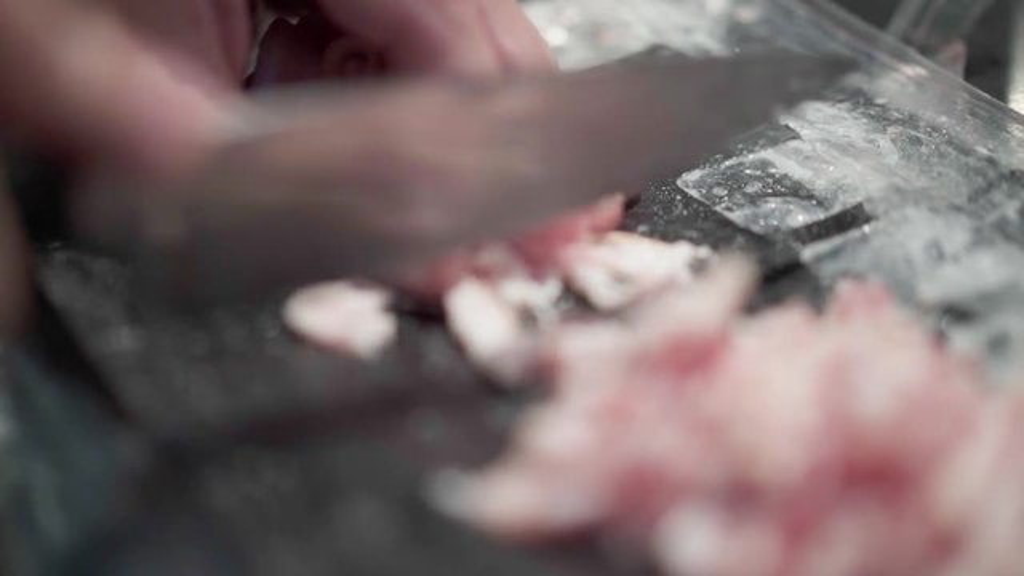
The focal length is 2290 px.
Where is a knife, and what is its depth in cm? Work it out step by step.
Location: (431, 168)
Opposite edges: (92, 239), (847, 66)
Size in the image = √((847 − 92)² + (239 − 66)²) = 775 px
Actual size ≈ 17.5 cm
Distance from the camera = focal length × actual size / size in the image = 2290 × 17.5 / 775 = 51.7 cm
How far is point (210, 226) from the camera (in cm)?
50.5
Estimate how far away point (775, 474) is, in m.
0.47
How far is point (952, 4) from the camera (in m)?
0.71
